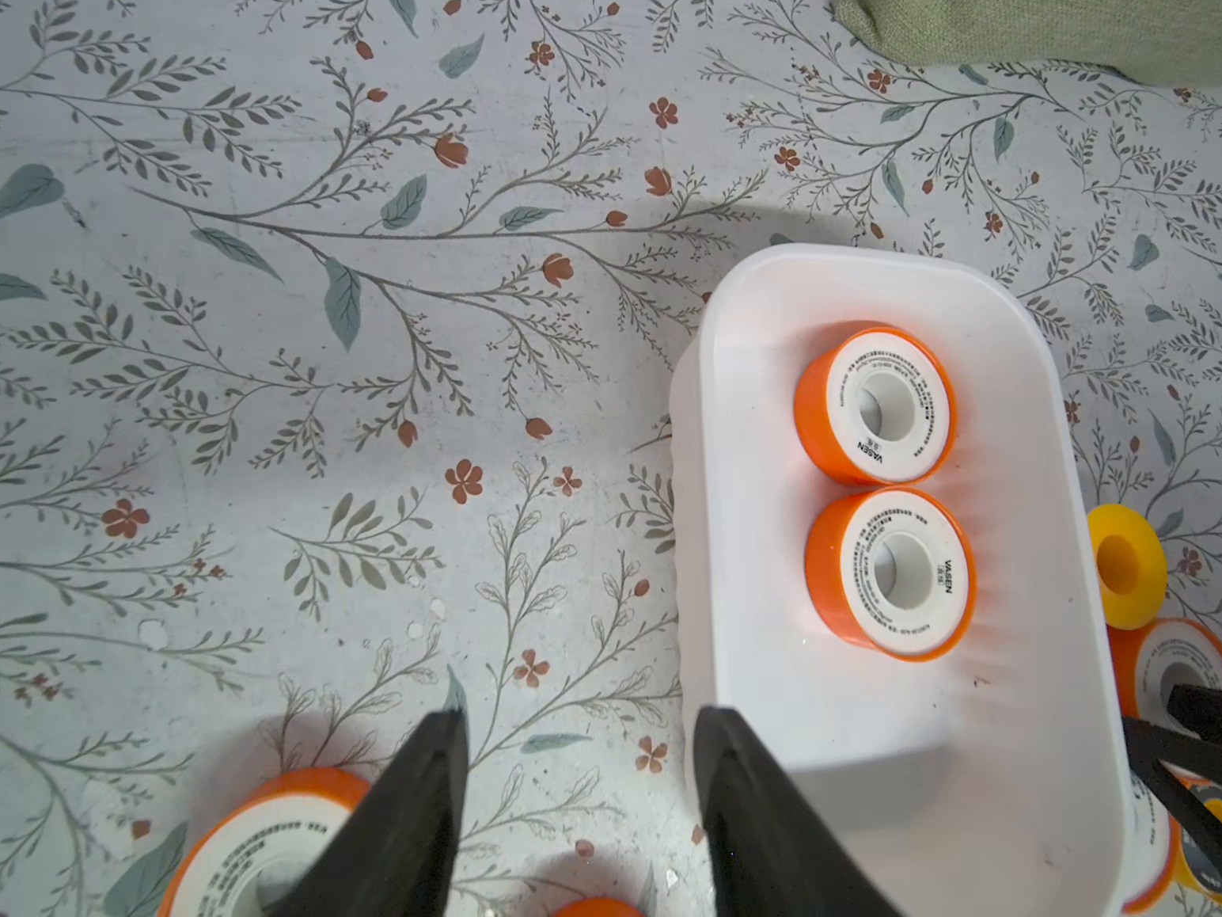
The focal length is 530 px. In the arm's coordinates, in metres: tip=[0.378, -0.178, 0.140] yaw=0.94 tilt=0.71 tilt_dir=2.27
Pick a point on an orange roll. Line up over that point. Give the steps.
Orange roll: at (871, 393)
Spot straight below the gripper: (532, 635)
Gap right in the picture ≈ 0.159 m
Gap up in the picture ≈ 0.103 m
Picture right, in the arm's axes = (cos(yaw), sin(yaw)) = (cos(0.94), sin(0.94)) = (0.590, 0.808)
Picture up, in the arm's axes = (-sin(yaw), cos(yaw)) = (-0.808, 0.590)
Move = gap right × picture right + gap up × picture up = 0.159 × (0.590, 0.808) + 0.103 × (-0.808, 0.590) = (0.011, 0.189) m
Goal = tip + move = (0.378, -0.178) + (0.011, 0.189) = (0.389, 0.011) m
Length of the move = √(0.011² + 0.189²) = 0.189 m
Lined up before moving (within 0.02 m)? 0.189 ≥ 0.02, so no
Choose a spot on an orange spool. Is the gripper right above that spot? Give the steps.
Orange spool: at (301, 806)
Spot straight below the gripper: (532, 635)
Gap right in the picture ≈ -0.077 m
Gap up in the picture ≈ -0.047 m
Picture right, in the arm's axes = (cos(yaw), sin(yaw)) = (cos(0.94), sin(0.94)) = (0.590, 0.808)
Picture up, in the arm's axes = (-sin(yaw), cos(yaw)) = (-0.808, 0.590)
Move = gap right × picture right + gap up × picture up = -0.077 × (0.590, 0.808) + (-0.047) × (-0.808, 0.590) = (-0.007, -0.090) m
Goal = tip + move = (0.378, -0.178) + (-0.007, -0.090) = (0.371, -0.268) m
Length of the move = √((-0.007)² + (-0.090)²) = 0.090 m
Lined up (within 0.02 m)? 0.090 ≥ 0.02, so no
